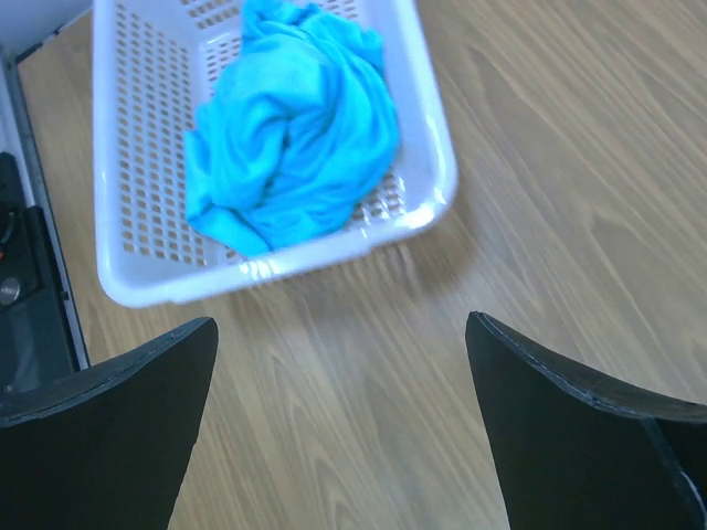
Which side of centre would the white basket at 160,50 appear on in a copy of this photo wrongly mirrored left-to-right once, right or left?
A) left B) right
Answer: B
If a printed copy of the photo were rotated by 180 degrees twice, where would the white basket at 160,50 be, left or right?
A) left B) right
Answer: A
